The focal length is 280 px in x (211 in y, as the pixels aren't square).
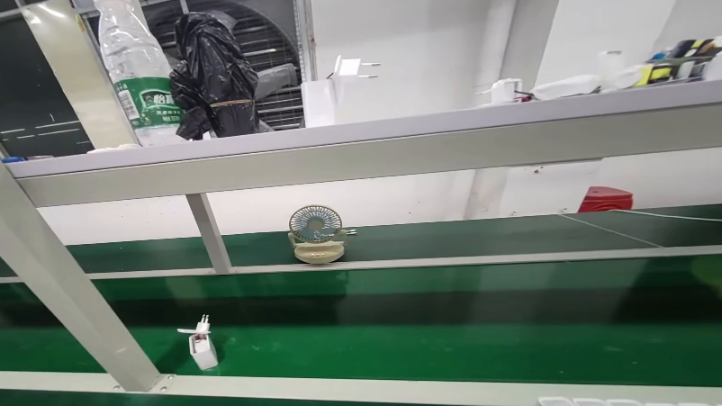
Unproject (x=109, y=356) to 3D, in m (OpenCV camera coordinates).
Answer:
(-0.344, 0.277, 0.275)

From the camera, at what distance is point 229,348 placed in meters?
0.43

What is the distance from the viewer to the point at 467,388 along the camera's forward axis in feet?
1.30

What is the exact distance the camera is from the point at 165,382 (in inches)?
13.14

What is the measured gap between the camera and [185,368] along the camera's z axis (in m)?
0.37

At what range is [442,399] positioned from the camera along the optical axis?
0.37 metres

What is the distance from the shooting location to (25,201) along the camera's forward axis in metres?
0.22

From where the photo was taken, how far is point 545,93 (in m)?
0.38

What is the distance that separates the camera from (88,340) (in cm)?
25.6

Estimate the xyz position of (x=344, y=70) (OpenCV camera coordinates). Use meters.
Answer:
(-0.021, -0.161, 0.310)

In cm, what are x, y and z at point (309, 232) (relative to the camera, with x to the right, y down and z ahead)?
(-14.7, 11.1, 81.8)

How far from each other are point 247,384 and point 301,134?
1.575ft

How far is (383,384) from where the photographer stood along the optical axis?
1.269 feet
